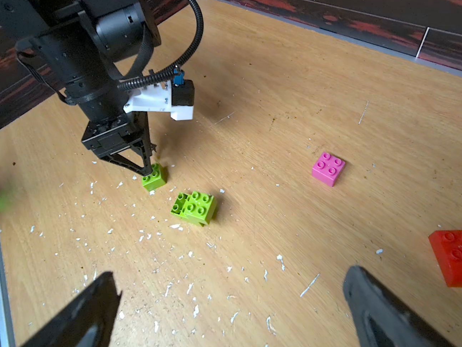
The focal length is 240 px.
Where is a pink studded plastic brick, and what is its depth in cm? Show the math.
Position in the image: (328, 167)
Edge pixels: (320, 180), (334, 156)
Span in the image = √((334 - 320)² + (180 - 156)²) = 28 px
Physical span ≈ 3.6 cm
Depth = focal length · physical span / span in the image = 240 · 3.6 / 28 = 30.9 cm
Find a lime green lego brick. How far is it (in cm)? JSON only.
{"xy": [155, 180], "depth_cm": 37.9}
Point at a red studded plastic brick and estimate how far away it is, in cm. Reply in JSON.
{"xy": [454, 246], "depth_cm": 24.3}
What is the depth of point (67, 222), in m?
0.391
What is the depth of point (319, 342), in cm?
23.9
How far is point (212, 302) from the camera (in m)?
0.280
